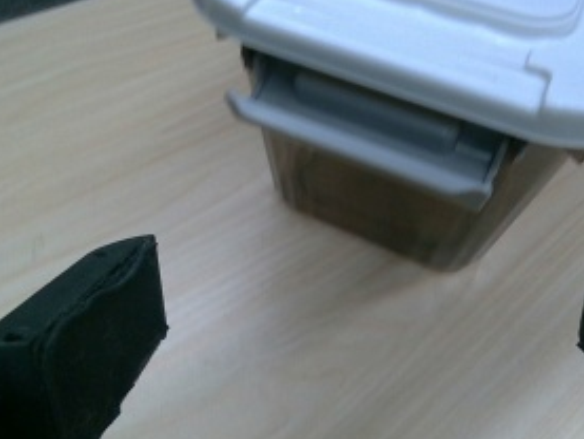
When the surface at (x=513, y=404) and the box seen at (x=433, y=138) are compared by camera distance, the farther is the surface at (x=513, y=404).
When the surface at (x=222, y=319) and the surface at (x=140, y=353) are compared by camera distance, the farther is the surface at (x=222, y=319).
When the surface at (x=302, y=250) and the surface at (x=93, y=125) are compared by camera distance, the farther is the surface at (x=93, y=125).
From the lens, the surface at (x=534, y=167) is about 17.0cm away.
From the viewpoint of this photo, the surface at (x=405, y=110) is 15.5cm away.
